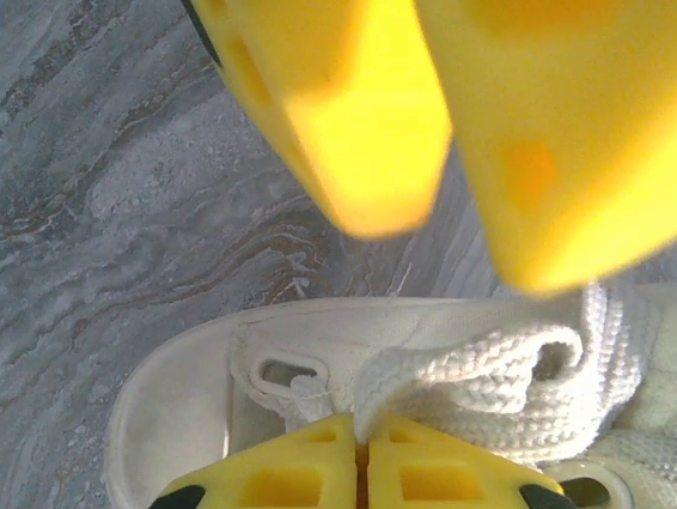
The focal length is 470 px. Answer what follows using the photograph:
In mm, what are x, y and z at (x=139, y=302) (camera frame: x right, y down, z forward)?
(-90, 22, 216)

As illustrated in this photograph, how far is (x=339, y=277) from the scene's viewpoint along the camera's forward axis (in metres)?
0.193

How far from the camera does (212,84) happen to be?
0.843 ft

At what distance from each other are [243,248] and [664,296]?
16.3cm

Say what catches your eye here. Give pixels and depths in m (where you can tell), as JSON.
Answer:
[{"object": "lace", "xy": [482, 365]}, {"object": "sneaker", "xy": [171, 395], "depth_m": 0.136}]

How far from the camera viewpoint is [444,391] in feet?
0.242

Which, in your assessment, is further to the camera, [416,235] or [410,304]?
[416,235]

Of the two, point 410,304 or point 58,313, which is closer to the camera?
point 410,304

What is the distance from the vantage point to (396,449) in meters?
0.073

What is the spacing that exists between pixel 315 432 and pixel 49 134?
27.6cm

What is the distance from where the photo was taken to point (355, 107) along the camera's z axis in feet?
0.213

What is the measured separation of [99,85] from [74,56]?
0.039 meters

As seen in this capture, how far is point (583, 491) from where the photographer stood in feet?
0.258

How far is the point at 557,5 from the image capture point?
29mm

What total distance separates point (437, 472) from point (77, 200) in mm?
245

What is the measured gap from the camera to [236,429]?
0.129 m

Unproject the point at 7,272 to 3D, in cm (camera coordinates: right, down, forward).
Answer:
(-17.0, 0.9, 24.6)

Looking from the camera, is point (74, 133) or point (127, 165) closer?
point (127, 165)
